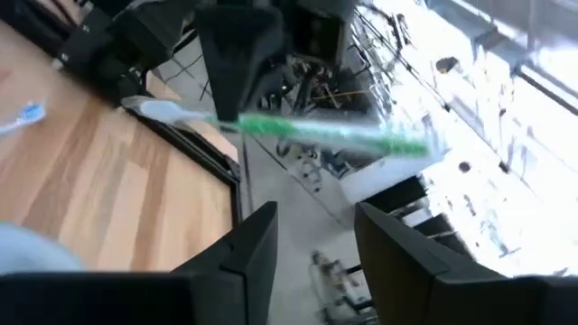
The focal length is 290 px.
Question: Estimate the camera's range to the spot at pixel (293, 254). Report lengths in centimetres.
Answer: Around 301.4 centimeters.

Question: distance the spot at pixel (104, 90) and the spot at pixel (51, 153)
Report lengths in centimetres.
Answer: Around 16.9 centimeters.

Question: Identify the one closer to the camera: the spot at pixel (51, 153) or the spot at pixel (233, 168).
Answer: The spot at pixel (51, 153).

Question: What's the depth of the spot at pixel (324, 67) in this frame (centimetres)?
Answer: Around 25.0 centimeters.

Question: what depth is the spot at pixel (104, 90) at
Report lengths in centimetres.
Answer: Around 49.7 centimeters.

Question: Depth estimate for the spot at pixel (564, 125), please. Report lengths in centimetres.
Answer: Around 306.6 centimeters.

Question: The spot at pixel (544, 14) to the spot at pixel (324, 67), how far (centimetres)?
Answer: Around 388.8 centimeters.

